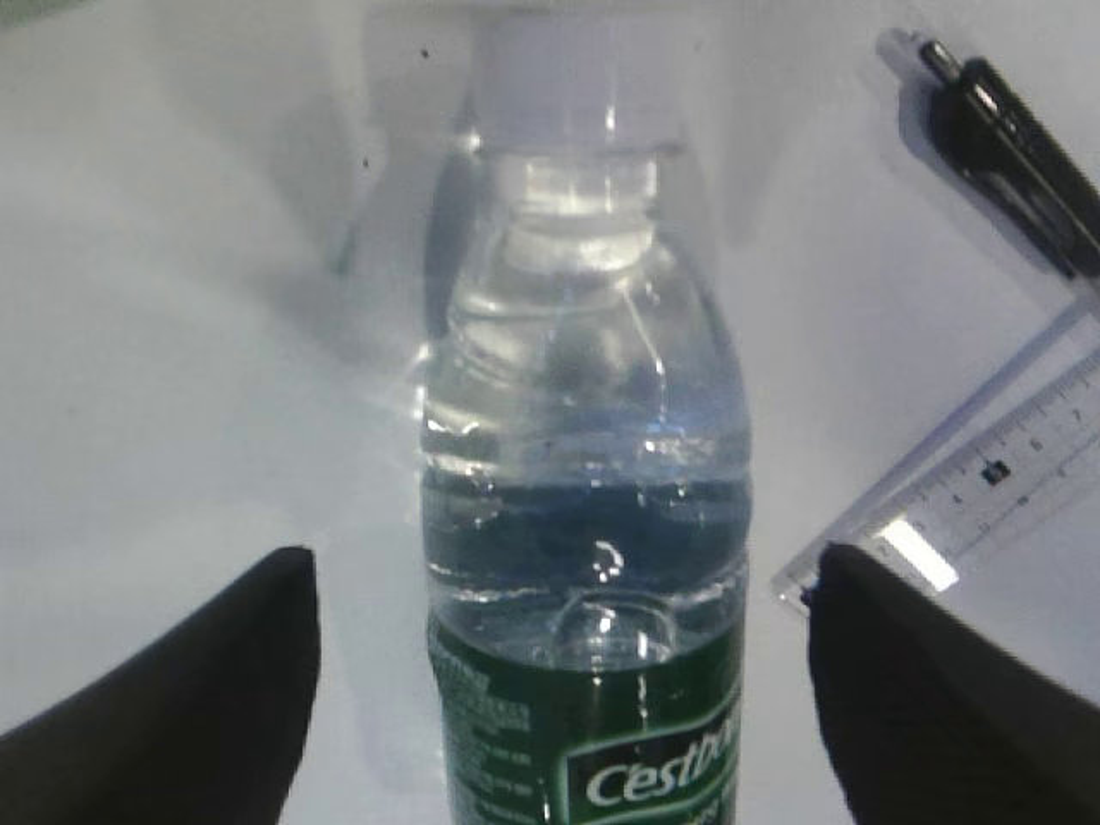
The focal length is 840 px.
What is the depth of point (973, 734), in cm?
7.9
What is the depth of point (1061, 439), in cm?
19.0
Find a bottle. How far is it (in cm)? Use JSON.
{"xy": [586, 430], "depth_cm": 13.1}
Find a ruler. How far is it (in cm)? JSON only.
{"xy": [1014, 456], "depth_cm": 19.1}
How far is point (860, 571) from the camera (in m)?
0.108
